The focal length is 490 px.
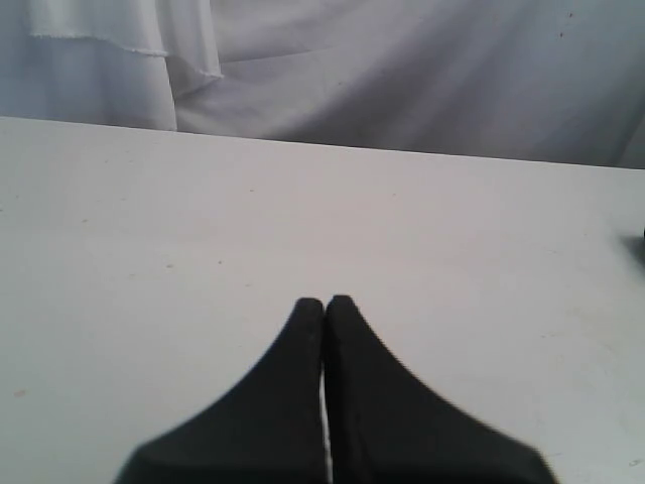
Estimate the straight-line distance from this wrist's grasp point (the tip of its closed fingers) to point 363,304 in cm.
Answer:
29.7

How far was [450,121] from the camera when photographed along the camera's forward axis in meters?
0.89

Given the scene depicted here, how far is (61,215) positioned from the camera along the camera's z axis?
1.622 ft

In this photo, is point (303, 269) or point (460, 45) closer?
point (303, 269)

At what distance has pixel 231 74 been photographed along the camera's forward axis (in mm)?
891

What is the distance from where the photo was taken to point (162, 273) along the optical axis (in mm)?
427

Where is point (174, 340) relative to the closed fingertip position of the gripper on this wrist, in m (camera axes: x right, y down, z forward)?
(-0.108, 0.056, 0.244)

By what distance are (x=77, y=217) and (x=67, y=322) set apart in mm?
151

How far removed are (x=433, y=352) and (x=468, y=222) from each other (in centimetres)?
20.4

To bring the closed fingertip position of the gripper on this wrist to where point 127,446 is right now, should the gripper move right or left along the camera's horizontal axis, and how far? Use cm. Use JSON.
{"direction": "left", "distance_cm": 11.5}

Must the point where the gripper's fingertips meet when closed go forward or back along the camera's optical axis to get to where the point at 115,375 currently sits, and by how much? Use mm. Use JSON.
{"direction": "forward", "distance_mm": 215}

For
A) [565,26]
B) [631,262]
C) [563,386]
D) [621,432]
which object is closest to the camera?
[621,432]

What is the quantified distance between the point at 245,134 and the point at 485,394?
0.70 meters

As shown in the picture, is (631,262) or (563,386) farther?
(631,262)

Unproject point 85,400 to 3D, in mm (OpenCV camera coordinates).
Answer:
(-149, 115, 318)

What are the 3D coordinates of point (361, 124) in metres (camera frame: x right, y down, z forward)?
(0.074, -0.173, 0.901)

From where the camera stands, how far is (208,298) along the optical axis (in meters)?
0.40

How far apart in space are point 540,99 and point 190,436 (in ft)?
3.01

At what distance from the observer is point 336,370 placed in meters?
0.09

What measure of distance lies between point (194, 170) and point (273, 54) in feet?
1.20

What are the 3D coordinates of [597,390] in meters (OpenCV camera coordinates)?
(0.194, 0.120, 0.352)

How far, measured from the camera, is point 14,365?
1.105 ft

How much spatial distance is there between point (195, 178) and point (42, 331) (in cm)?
25.4

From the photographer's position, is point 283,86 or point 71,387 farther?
point 283,86

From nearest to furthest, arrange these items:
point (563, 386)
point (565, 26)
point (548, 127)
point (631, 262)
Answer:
point (563, 386)
point (631, 262)
point (565, 26)
point (548, 127)

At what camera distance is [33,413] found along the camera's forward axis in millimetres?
307

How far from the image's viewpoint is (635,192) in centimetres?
62.2
